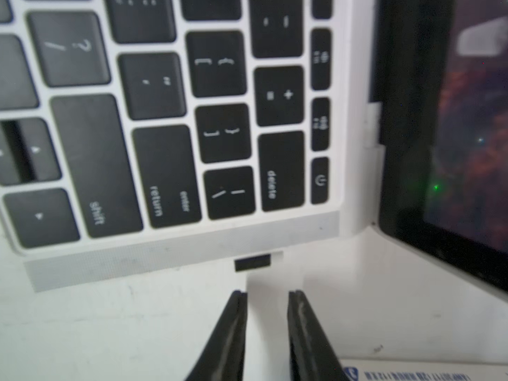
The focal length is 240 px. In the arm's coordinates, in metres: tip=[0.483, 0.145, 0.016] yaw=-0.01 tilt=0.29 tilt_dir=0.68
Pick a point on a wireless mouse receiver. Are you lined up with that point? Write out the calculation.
Wireless mouse receiver: pixel (252, 263)
Spot straight below the gripper: (261, 288)
Gap right in the picture ≈ -0.004 m
Gap up in the picture ≈ 0.017 m
Picture right, in the arm's axes = (cos(yaw), sin(yaw)) = (cos(-0.01), sin(-0.01)) = (1.000, -0.010)
Picture up, in the arm's axes = (-sin(yaw), cos(yaw)) = (0.010, 1.000)
Move = gap right · picture right + gap up · picture up = -0.004 · (1.000, -0.010) + 0.017 · (0.010, 1.000) = (-0.004, 0.017) m
Goal = tip + move = (0.483, 0.145) + (-0.004, 0.017) = (0.479, 0.162) m
Distance to move = √((-0.004)² + 0.017²) = 0.017 m
Lined up (within 0.02 m)? 0.017 < 0.02, so yes
